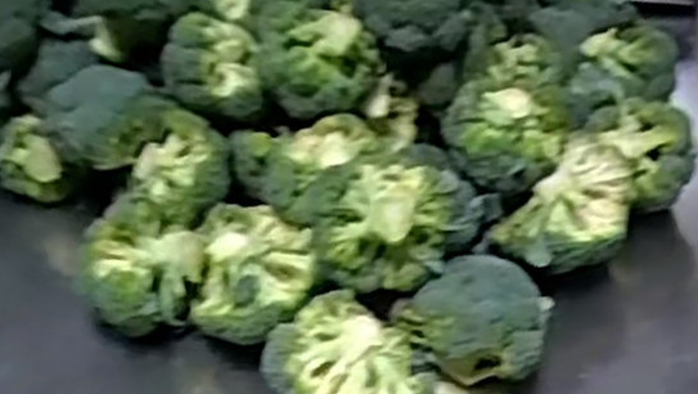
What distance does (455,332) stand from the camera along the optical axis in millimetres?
734

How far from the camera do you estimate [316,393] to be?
2.319 feet

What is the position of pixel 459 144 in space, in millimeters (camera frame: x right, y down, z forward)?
(104, -49, 878)

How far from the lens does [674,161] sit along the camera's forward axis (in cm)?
89.9

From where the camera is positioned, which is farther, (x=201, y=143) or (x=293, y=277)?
(x=201, y=143)

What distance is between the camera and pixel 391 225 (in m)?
0.74

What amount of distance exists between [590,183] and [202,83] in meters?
0.39

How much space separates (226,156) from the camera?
3.044ft

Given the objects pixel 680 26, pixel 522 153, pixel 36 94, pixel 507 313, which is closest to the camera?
pixel 507 313

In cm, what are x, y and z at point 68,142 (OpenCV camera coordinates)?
(-25.9, -5.0, 85.9)

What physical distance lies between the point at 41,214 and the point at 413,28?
441mm

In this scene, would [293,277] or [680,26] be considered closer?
[293,277]

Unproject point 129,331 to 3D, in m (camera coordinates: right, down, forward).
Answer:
(-0.192, 0.118, 0.813)

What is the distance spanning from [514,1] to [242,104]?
1.140ft

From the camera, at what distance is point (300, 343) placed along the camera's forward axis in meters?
0.72

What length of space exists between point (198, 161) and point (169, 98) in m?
0.07

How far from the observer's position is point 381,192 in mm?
777

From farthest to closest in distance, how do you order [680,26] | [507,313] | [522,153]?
[680,26], [522,153], [507,313]

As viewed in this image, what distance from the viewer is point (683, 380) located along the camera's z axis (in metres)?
0.79

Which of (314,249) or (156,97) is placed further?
(156,97)

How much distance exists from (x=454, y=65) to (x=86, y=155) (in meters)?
0.37

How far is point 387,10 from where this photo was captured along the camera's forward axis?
0.89 meters

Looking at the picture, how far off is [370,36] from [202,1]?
19.6 centimetres
